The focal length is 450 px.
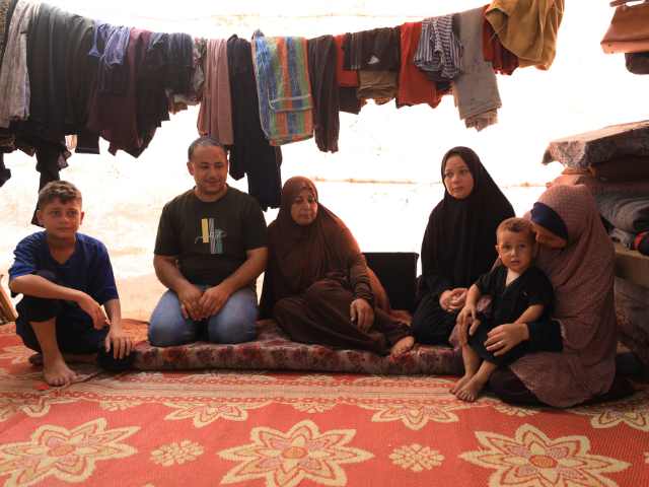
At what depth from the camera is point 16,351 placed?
2.69 m

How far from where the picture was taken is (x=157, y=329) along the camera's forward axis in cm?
241

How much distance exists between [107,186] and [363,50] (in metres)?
2.42

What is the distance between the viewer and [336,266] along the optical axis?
2.81 m

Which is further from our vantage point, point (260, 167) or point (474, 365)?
point (260, 167)

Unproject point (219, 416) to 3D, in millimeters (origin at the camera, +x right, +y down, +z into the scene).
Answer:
(-406, 670, 1743)

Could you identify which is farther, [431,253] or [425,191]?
[425,191]

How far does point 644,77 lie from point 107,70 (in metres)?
3.81

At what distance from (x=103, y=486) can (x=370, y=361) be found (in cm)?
128

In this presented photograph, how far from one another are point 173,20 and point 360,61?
5.55ft

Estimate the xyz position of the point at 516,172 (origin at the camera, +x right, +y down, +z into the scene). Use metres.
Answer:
(1.56, -0.57, 3.66)

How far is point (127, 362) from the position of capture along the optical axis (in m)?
2.28

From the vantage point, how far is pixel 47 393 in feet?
6.55

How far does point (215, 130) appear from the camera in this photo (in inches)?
117

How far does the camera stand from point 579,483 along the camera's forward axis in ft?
4.19

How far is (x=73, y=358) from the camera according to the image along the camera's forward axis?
238 centimetres

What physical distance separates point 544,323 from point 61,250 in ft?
7.64

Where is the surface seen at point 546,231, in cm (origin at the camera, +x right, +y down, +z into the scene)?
(92, -5, 187)

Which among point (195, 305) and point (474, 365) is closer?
point (474, 365)

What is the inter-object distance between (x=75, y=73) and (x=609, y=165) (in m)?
3.22

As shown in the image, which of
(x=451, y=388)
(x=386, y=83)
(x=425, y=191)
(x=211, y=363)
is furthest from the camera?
(x=425, y=191)

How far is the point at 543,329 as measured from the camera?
1838mm

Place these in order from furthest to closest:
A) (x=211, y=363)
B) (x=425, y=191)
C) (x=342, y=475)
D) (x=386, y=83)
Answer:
1. (x=425, y=191)
2. (x=386, y=83)
3. (x=211, y=363)
4. (x=342, y=475)
